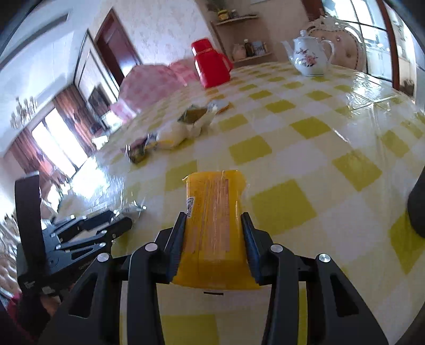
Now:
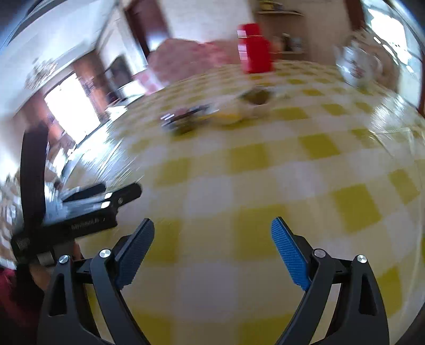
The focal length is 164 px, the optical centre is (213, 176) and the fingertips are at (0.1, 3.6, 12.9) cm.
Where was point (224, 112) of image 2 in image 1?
[164, 138]
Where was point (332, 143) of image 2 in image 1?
[265, 143]
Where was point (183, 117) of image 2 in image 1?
[136, 148]
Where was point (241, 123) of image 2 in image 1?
[184, 143]
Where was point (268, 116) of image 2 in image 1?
[207, 131]
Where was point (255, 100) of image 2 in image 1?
[188, 121]
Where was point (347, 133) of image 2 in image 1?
[286, 128]
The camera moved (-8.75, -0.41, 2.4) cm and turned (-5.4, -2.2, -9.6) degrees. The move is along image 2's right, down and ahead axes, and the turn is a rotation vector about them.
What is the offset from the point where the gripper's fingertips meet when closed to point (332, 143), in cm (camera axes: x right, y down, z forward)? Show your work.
Same point in image 1: (265, 143)
Lens distortion: too large to triangulate
Depth by eye ≈ 19.8 cm
Right of the camera ≈ 18.3 cm
Down from the camera ≈ -5.1 cm
From the fingertips = (right, down, depth) − fingertips = (18.3, -5.1, 19.8) − (0.1, 3.6, 12.9) = (18.2, -8.7, 6.9) cm
Would closing now pinch that exact spot? no
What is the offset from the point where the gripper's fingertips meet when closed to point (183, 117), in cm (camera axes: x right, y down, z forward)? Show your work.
Same point in image 1: (136, 148)
Lens distortion: too large to triangulate
Depth by eye ≈ 33.2 cm
Right of the camera ≈ -6.3 cm
Down from the camera ≈ -12.6 cm
From the fingertips = (right, down, depth) − fingertips = (-6.3, -12.6, 33.2) − (0.1, 3.6, 12.9) = (-6.4, -16.2, 20.3) cm
Would closing now pinch that exact spot? no
